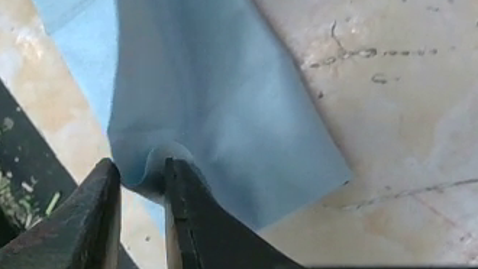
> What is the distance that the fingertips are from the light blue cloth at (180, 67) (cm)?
3.3
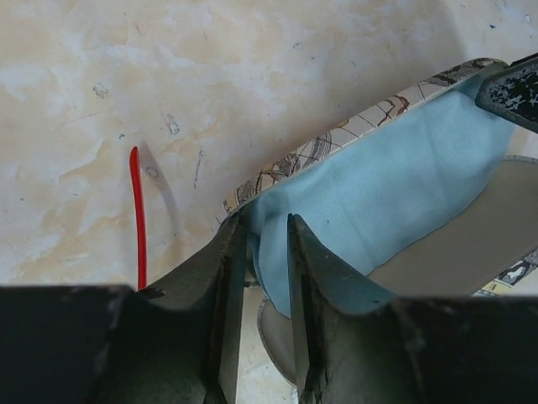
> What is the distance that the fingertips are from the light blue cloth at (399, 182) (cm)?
7.0
